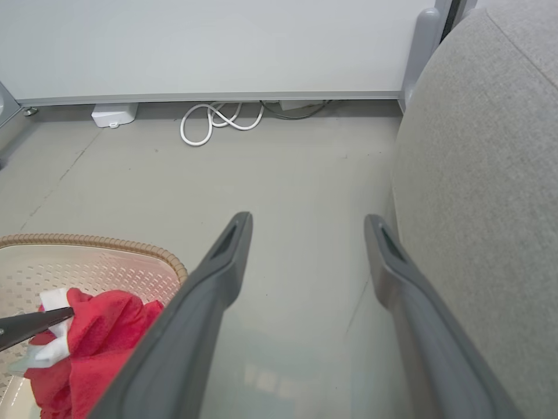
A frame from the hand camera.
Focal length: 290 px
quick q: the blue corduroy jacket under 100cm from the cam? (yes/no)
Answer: blue corduroy jacket not visible
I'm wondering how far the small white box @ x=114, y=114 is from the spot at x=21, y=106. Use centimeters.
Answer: 24cm
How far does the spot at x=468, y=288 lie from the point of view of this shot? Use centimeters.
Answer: 17cm
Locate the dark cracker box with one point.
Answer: can't see any dark cracker box
